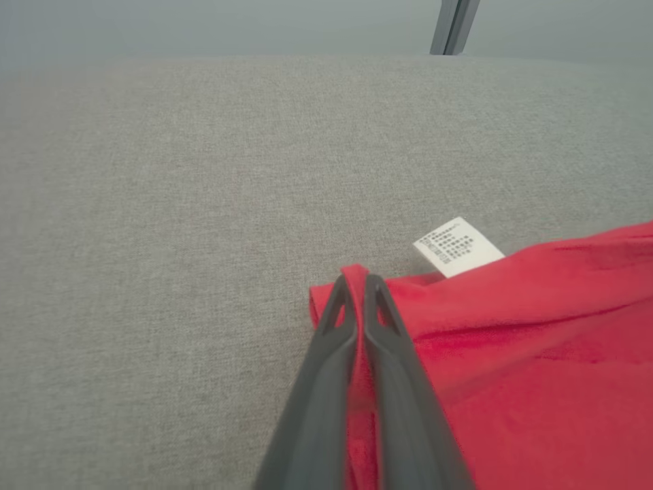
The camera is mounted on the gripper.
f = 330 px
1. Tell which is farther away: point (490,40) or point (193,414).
point (490,40)
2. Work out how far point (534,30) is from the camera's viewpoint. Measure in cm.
58.1
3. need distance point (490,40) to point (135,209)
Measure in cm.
68.0
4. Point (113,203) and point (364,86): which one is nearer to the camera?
point (113,203)
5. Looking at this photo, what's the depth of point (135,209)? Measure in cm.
19.2
